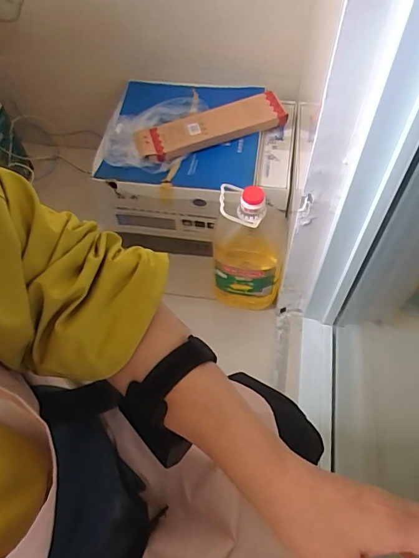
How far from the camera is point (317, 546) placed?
260mm

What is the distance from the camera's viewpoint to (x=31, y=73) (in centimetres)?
123.3

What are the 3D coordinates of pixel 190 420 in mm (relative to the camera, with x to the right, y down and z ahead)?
(-14, 101, 307)

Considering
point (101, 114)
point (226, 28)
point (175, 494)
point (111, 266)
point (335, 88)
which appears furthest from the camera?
point (101, 114)

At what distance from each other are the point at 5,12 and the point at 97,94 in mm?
337

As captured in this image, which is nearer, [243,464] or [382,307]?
[243,464]

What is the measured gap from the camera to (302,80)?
1.125m

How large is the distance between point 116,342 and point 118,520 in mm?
224

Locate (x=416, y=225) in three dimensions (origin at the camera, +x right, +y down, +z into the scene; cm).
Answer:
(33.4, -8.7, 69.5)

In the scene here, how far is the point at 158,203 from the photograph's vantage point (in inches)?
38.57

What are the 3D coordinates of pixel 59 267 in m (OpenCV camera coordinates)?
(-0.103, -0.008, 0.294)

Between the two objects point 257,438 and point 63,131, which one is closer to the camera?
point 257,438

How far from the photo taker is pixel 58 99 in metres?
1.272

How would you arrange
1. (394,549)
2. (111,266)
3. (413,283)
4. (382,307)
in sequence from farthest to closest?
(382,307), (413,283), (111,266), (394,549)

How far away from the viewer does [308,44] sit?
3.498ft

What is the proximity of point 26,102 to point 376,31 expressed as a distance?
1.113m

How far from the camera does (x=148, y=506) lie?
1.542 ft

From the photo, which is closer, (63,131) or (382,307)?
(382,307)

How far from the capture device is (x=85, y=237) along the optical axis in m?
0.317

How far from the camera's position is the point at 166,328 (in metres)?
0.328

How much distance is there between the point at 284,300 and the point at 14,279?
2.493 ft

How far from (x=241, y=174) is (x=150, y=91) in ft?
1.136

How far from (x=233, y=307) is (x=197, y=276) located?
0.121 metres
